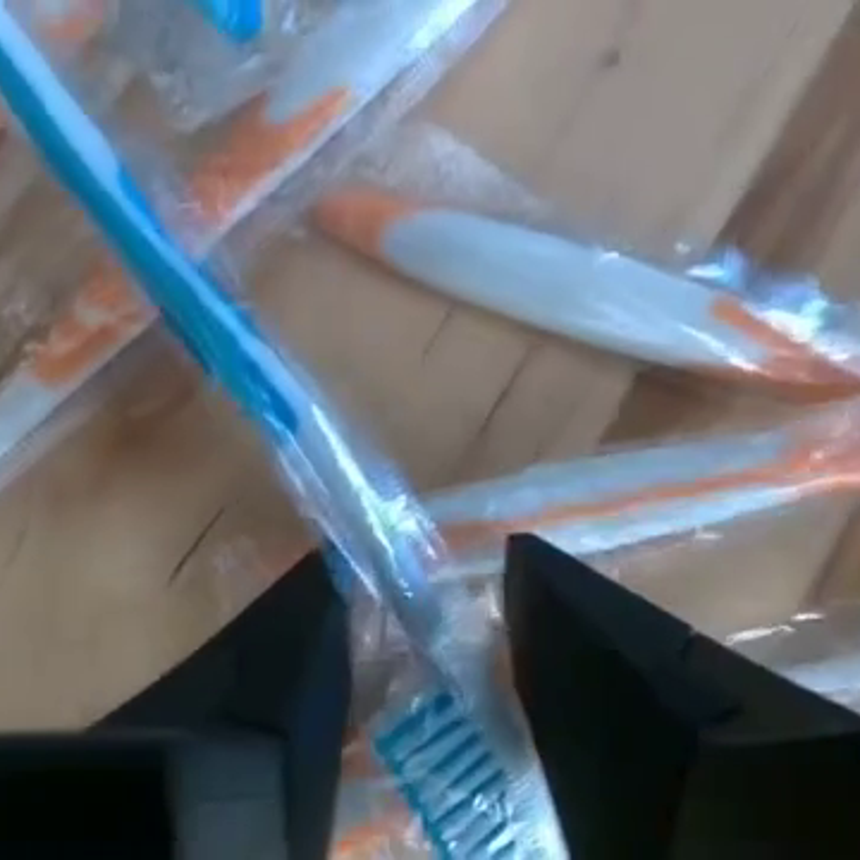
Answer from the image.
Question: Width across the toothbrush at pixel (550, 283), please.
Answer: Looks like 0.015 meters.

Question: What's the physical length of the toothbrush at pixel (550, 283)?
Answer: It comes to about 0.091 meters.

